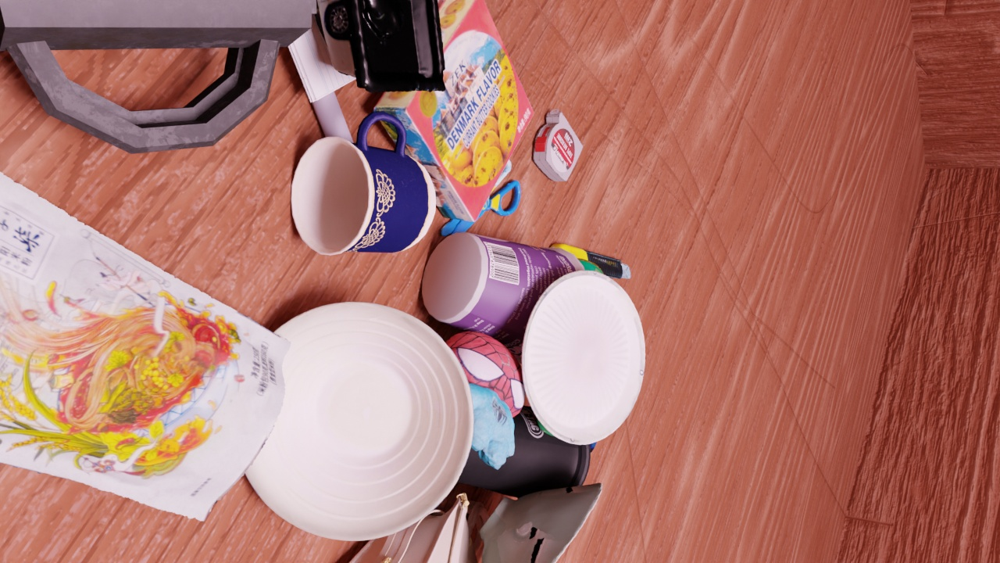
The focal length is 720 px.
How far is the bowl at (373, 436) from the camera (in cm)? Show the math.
Edge pixels: (358, 302), (358, 541)
Physical size ≈ 18.4 cm
Size in the image = 541 - 302 = 239 px
Distance from the camera = focal length × physical size / size in the image = 720 × 18.4 / 239 = 55.4 cm
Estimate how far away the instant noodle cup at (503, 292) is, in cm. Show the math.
Edge pixels: (421, 298), (585, 269)
Physical size ≈ 15.9 cm
Size in the image = √((585 - 421)² + (298 - 269)²) = 167 px
Distance from the camera = focal length × physical size / size in the image = 720 × 15.9 / 167 = 68.6 cm
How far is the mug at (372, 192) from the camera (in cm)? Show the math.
Edge pixels: (290, 193), (435, 192)
Physical size ≈ 11.2 cm
Size in the image = √((435 - 290)² + (193 - 192)²) = 145 px
Distance from the camera = focal length × physical size / size in the image = 720 × 11.2 / 145 = 55.6 cm
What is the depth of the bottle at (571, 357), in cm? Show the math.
Edge pixels: (576, 271), (576, 445)
Physical size ≈ 18.1 cm
Size in the image = 445 - 271 = 174 px
Distance from the camera = focal length × physical size / size in the image = 720 × 18.1 / 174 = 74.9 cm
